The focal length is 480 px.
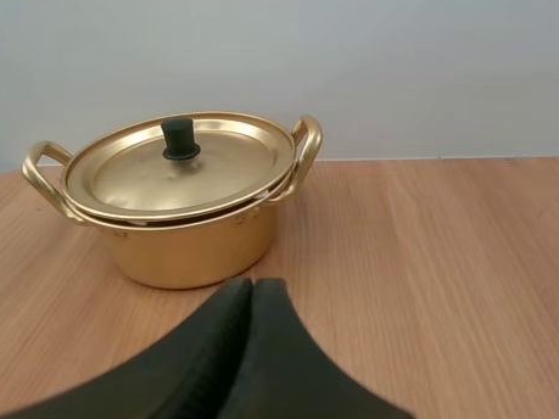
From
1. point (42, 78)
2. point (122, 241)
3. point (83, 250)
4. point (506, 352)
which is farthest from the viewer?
point (42, 78)

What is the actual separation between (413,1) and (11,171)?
0.450m

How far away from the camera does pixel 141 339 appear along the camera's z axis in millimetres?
312

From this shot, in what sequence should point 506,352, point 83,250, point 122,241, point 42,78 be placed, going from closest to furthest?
point 506,352, point 122,241, point 83,250, point 42,78

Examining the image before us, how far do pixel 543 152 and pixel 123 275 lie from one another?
423mm

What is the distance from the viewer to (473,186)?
43.6 cm

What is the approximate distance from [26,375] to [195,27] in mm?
309

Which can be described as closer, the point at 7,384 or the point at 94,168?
the point at 7,384

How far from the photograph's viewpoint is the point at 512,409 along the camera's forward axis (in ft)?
0.818

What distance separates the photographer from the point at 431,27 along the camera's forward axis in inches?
16.36

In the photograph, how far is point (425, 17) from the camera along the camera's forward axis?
0.411m

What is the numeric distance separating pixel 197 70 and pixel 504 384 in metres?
0.365

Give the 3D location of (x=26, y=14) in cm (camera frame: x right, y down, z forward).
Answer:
(-23.3, -18.0, 43.5)

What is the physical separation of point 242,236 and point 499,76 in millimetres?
297

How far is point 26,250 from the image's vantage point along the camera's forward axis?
0.402m

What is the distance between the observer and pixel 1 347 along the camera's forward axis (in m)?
0.315

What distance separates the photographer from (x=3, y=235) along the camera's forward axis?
422mm

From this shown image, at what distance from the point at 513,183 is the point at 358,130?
0.158 metres

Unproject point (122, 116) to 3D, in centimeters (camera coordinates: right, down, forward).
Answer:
(-16.1, -9.6, 48.9)

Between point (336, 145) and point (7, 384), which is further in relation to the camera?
point (336, 145)

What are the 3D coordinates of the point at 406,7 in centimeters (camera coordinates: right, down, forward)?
(11.4, -18.1, 40.8)

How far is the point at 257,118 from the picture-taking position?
1.313ft

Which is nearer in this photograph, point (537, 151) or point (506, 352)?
point (506, 352)
